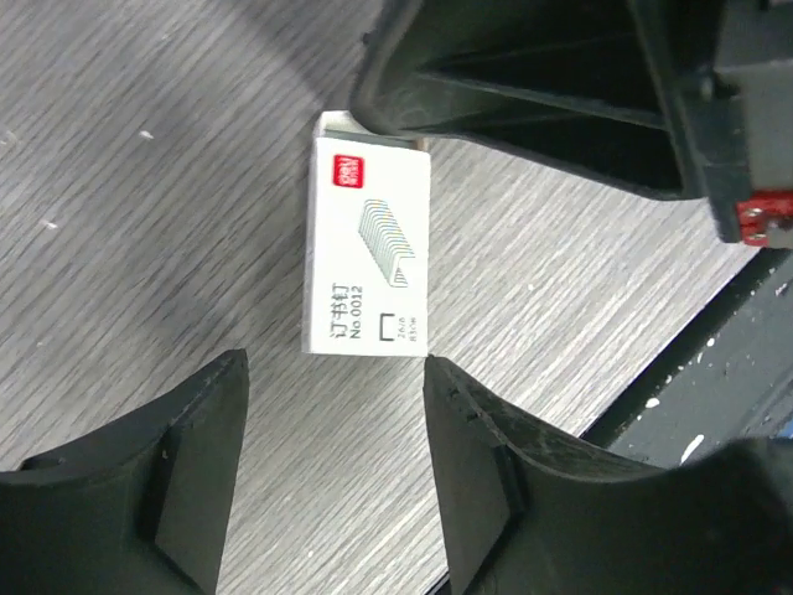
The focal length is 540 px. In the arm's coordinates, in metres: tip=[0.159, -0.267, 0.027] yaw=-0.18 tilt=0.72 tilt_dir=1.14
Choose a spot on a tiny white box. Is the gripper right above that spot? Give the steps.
Tiny white box: pixel (371, 170)
Going straight down, the gripper lands at: (321, 349)
Offset right in the image ≈ 0.010 m
Offset up in the image ≈ 0.053 m
Image right, in the arm's axes = (cos(yaw), sin(yaw)) = (cos(-0.18), sin(-0.18)) = (0.984, -0.179)
Image up, in the arm's axes = (-sin(yaw), cos(yaw)) = (0.179, 0.984)
Move = offset right × image right + offset up × image up = 0.010 × (0.984, -0.179) + 0.053 × (0.179, 0.984) = (0.019, 0.050) m
Goal = tip + move = (0.159, -0.267) + (0.019, 0.050) = (0.178, -0.217) m
Length of the move = √(0.019² + 0.050²) = 0.053 m
Lined up (within 0.02 m)? 0.053 ≥ 0.02, so no
